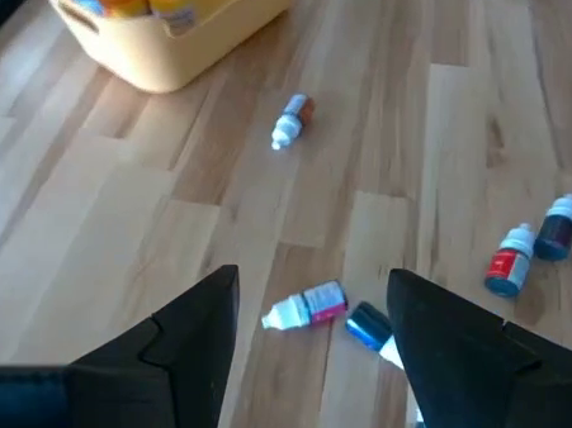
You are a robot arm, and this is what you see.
depth to the yellow-capped bottle at <173, 5> = 29.9 cm
in-hand camera vertical offset from the gripper's centerline to the yellow-capped bottle at <173, 5> = up by 9.9 cm
lateral gap from the gripper to the yellow-capped bottle at <173, 5> = left by 9.2 cm
